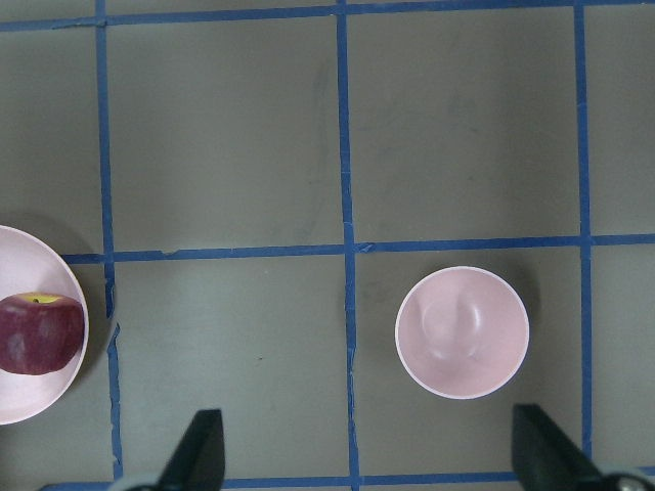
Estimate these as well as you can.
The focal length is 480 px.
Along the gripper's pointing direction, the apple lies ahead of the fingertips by twenty-four centimetres.
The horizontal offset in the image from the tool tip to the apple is twenty-six centimetres to the left.
